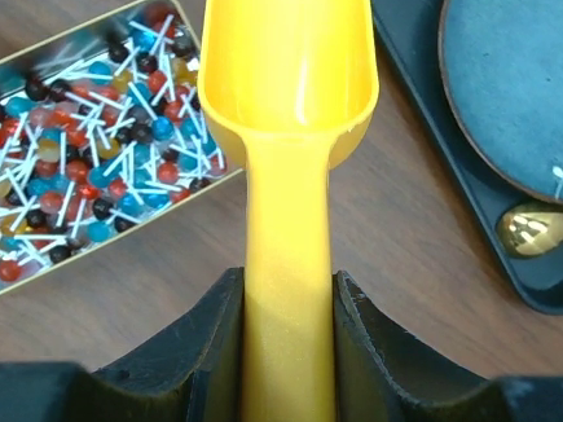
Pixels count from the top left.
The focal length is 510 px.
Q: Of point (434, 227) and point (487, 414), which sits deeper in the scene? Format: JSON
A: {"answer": "point (434, 227)"}
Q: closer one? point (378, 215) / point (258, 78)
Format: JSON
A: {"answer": "point (258, 78)"}
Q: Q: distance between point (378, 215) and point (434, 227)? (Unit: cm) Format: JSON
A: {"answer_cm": 4.2}
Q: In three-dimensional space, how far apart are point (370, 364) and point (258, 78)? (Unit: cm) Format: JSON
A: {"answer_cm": 13.3}
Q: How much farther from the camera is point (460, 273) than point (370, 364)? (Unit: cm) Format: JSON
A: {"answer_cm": 28.6}
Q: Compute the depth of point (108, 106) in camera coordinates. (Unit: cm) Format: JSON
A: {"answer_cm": 32.4}
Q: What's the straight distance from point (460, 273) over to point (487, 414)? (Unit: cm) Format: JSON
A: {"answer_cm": 35.0}
